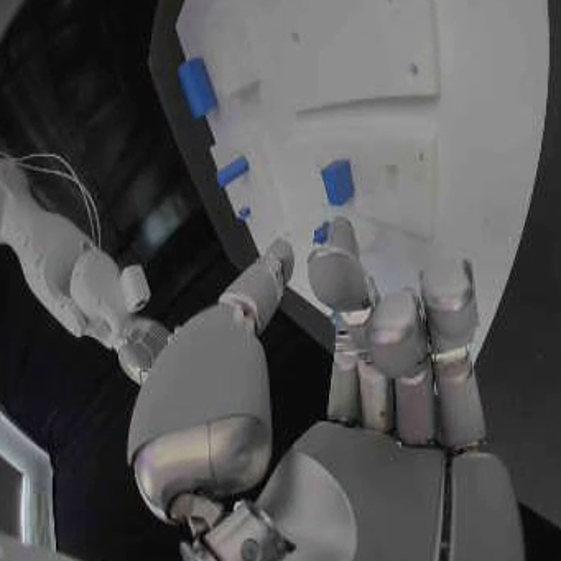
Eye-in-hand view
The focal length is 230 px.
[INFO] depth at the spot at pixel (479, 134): 6.9 cm
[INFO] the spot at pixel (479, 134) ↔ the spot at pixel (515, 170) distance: 2.3 cm
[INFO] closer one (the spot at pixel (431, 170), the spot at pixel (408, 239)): the spot at pixel (431, 170)
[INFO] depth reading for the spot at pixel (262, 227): 33.5 cm
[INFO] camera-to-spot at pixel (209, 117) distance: 30.5 cm
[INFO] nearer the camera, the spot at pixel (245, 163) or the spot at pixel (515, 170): the spot at pixel (515, 170)
